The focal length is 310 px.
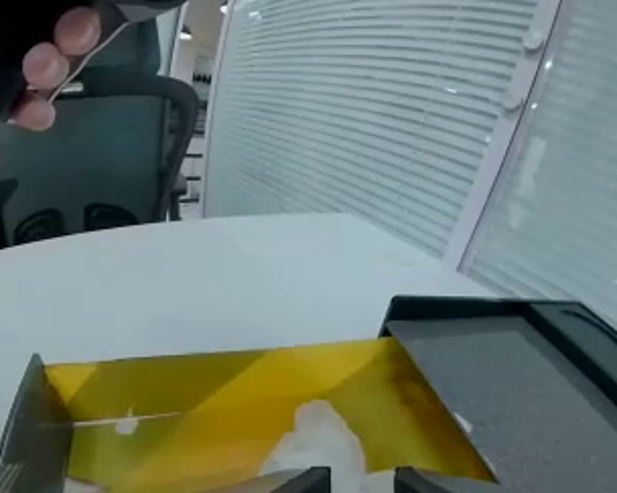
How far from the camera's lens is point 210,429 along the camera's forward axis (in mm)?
158

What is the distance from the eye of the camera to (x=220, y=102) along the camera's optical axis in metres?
1.11

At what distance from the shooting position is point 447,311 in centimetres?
20.2

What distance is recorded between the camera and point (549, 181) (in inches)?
14.18

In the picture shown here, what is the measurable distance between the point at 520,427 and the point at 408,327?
0.310 ft

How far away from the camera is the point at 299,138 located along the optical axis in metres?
0.79

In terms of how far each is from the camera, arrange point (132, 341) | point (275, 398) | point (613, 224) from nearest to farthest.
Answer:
point (275, 398) < point (132, 341) < point (613, 224)

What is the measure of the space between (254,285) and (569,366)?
0.30 m

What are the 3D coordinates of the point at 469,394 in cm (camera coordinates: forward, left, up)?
(14.3, -9.0, -8.2)

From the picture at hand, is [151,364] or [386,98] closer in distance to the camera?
[151,364]

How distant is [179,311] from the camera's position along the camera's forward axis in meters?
0.27

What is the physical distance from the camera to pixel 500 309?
215mm

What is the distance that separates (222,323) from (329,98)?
60.8 centimetres

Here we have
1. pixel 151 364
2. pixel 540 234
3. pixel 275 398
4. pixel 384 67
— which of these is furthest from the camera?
pixel 384 67

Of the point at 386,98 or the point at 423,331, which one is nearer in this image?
the point at 423,331

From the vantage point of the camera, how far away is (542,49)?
34.2cm

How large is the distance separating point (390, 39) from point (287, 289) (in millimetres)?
540

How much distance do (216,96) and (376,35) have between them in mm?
706

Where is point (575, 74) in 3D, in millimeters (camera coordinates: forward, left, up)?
(316, -348, 266)

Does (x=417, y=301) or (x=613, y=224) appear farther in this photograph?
(x=613, y=224)

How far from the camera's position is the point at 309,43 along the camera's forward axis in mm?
747

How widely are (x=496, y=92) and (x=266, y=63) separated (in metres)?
0.69

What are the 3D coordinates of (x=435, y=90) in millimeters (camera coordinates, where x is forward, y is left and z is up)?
(498, -208, 283)
